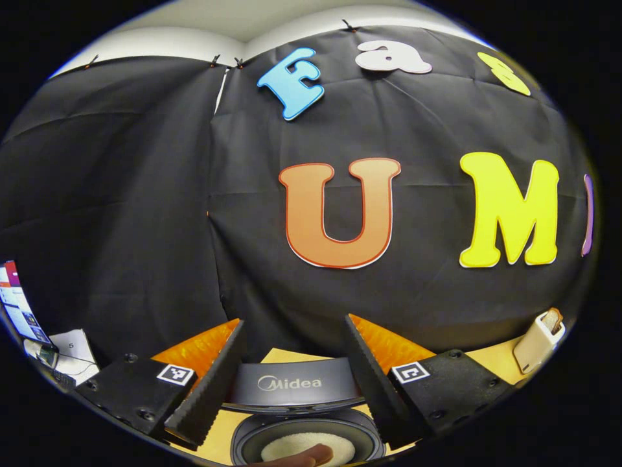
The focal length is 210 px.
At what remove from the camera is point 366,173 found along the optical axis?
44.7 cm

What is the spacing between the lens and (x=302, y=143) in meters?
0.504

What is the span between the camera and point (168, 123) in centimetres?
48.2

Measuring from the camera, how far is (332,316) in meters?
0.493

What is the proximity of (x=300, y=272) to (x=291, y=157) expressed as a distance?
0.345 metres

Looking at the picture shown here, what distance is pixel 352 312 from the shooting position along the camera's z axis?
0.469m

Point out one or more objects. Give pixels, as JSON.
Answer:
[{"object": "pot", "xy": [308, 446]}, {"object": "monitor", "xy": [17, 301]}, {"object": "chopstick holder", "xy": [538, 340]}]

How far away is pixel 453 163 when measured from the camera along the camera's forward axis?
349 millimetres

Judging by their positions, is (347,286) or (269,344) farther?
(269,344)

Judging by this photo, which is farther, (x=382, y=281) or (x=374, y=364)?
(x=382, y=281)

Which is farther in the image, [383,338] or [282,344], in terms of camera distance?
[282,344]

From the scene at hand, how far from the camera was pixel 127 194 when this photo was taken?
42.8 cm

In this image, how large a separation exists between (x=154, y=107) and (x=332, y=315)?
96.7cm

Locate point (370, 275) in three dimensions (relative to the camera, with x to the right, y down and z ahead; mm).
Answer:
(139, 110, 455)

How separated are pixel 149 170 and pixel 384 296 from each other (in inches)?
30.89

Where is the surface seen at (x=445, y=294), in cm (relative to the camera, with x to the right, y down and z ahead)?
(31.5, 15.7, 38.4)

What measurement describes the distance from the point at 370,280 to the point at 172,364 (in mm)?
445

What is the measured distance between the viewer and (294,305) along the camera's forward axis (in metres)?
0.532
